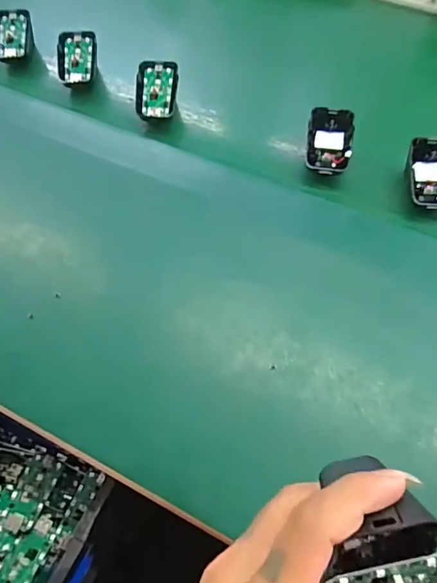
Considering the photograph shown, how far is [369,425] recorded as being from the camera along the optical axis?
1.077ft

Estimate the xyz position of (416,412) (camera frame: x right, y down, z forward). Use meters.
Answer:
(0.146, 0.089, 0.334)

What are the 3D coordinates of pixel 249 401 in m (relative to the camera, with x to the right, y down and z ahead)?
(0.024, 0.083, 0.344)

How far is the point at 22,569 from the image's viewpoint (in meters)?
0.373

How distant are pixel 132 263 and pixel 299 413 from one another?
193mm

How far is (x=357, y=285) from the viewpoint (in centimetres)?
40.5

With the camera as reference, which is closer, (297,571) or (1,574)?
(297,571)

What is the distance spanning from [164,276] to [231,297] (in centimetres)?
6.3

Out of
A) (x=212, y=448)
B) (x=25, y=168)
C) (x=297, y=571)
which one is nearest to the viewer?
(x=297, y=571)

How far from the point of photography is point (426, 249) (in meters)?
0.412

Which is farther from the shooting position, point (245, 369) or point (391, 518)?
point (245, 369)

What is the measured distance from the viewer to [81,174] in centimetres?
47.1

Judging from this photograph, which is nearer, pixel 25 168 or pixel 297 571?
pixel 297 571

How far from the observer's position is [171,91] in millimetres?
498

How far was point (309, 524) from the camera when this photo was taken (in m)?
0.166

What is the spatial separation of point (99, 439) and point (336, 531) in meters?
0.209

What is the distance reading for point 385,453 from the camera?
0.317 meters

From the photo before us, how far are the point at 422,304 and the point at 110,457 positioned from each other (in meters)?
0.279

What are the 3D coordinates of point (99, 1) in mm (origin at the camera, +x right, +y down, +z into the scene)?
(-227, -552, 864)

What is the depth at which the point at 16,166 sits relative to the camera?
1.588 ft

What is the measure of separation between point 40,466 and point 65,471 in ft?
0.074

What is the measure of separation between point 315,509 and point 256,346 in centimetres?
19.9

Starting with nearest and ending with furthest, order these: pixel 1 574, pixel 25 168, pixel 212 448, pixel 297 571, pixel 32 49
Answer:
pixel 297 571
pixel 212 448
pixel 1 574
pixel 25 168
pixel 32 49
